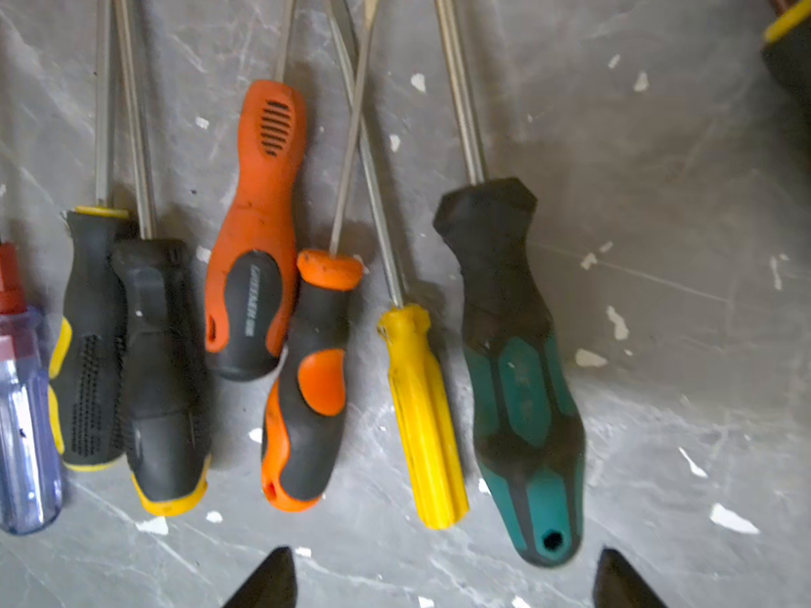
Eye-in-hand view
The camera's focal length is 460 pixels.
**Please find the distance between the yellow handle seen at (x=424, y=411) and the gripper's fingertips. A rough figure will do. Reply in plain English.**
It measures 6 centimeters.

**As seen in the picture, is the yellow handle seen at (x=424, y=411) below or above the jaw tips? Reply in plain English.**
In the picture, the yellow handle seen at (x=424, y=411) is above the jaw tips.

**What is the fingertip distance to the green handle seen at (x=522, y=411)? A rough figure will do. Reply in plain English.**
Distance is 5 centimeters.

